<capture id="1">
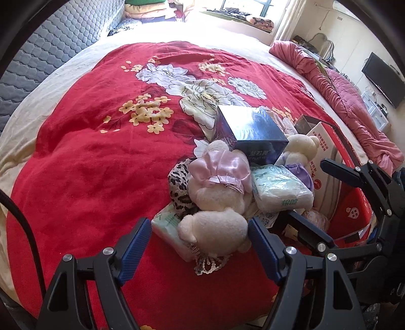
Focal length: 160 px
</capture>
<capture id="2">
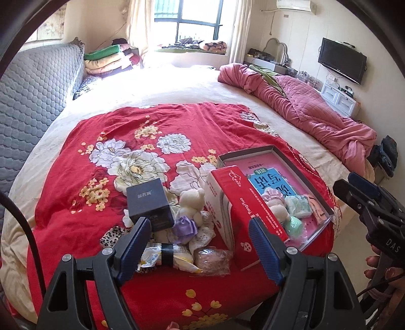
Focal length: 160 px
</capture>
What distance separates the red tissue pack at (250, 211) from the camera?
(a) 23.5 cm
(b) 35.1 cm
a
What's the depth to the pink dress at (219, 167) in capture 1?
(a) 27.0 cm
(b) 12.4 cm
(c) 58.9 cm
b
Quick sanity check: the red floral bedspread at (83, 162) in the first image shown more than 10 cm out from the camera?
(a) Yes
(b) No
a
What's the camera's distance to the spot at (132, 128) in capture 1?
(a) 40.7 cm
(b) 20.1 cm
b
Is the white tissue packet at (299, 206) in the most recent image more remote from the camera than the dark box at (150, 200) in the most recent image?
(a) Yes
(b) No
a
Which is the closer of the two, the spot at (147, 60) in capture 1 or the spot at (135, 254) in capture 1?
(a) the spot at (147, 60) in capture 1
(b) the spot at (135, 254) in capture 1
b
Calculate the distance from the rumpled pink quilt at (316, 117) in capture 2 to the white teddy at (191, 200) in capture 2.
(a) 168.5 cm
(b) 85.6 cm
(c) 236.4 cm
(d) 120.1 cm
b
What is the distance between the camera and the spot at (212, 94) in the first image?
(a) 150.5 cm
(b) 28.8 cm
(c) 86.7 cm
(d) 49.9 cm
b
